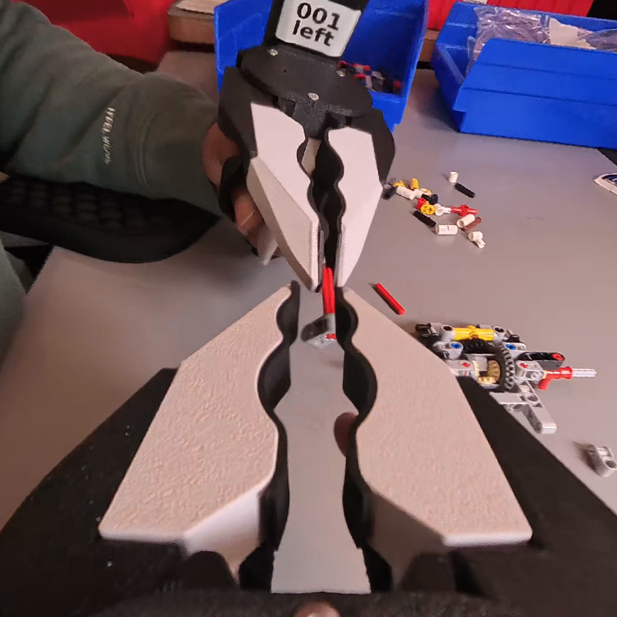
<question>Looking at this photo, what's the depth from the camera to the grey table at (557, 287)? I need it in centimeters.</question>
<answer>From where the picture was taken, the grey table at (557, 287) is about 32.3 cm away.</answer>
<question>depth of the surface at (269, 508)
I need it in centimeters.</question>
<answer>Seen from the camera, the surface at (269, 508) lies at a depth of 7.0 cm.</answer>
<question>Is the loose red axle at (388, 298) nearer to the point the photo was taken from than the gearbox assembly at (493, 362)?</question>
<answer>no</answer>
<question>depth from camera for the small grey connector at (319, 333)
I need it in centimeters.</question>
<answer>The depth of the small grey connector at (319, 333) is 16.5 cm.</answer>
